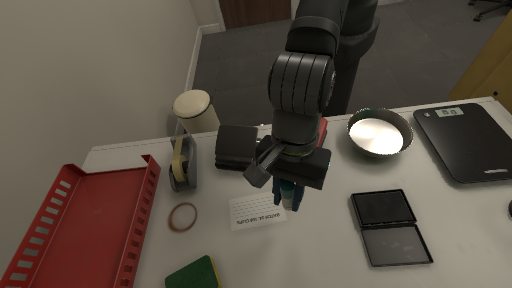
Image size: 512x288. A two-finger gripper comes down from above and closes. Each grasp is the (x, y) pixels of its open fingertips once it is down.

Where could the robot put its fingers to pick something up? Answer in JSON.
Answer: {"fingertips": [[169, 160], [199, 157]]}

